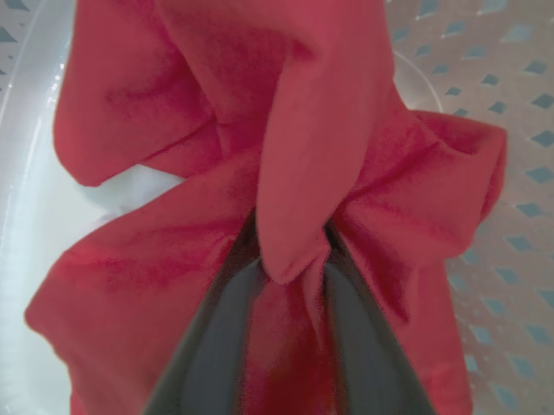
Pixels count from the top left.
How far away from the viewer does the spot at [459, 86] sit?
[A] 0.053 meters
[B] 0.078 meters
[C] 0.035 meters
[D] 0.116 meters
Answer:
[D] 0.116 meters
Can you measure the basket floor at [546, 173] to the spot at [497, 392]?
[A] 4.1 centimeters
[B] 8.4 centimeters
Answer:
[B] 8.4 centimeters
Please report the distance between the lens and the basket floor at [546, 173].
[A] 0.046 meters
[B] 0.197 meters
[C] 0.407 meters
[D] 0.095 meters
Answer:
[D] 0.095 meters
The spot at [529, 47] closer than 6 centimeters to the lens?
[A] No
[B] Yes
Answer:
[A] No
